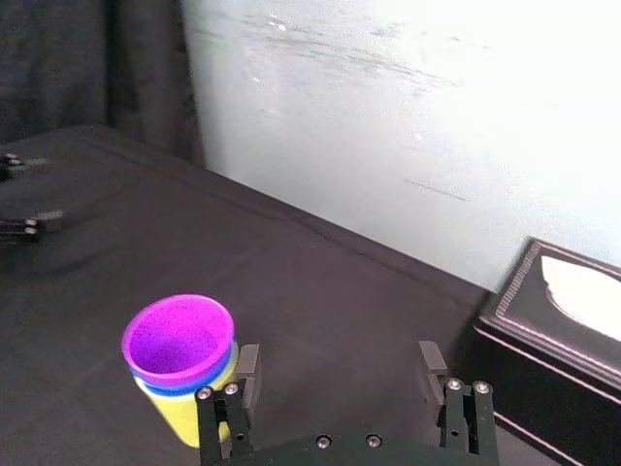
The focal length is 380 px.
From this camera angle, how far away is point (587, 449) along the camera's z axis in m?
0.254

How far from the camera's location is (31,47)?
2.220 ft

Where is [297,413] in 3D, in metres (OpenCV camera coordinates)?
(-0.013, 0.139, 0.305)

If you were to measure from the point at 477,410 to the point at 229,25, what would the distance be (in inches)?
35.58

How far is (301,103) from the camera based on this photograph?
2.640 ft

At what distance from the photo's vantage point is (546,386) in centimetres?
25.1

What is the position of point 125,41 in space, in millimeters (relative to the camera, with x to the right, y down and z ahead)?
(-381, -400, 764)

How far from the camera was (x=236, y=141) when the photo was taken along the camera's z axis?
999mm

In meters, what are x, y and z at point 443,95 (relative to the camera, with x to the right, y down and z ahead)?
(0.208, -0.230, 0.609)

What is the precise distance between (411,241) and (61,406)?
25.25 inches

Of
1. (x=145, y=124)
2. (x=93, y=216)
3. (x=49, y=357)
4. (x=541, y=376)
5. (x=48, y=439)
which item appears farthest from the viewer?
(x=145, y=124)

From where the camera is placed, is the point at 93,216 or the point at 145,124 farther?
the point at 145,124

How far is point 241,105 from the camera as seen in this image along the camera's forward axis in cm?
92.5

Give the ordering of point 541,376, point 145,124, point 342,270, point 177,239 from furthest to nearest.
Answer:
point 145,124, point 177,239, point 342,270, point 541,376

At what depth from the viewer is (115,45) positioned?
758 mm

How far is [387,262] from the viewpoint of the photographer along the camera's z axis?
45.7cm

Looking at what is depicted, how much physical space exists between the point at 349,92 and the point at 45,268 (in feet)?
1.851

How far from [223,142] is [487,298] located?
0.829 m

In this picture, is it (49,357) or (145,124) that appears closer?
(49,357)

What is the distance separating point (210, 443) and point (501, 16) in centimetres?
60.4

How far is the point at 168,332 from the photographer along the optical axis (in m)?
0.264

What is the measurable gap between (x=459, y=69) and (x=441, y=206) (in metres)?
0.236
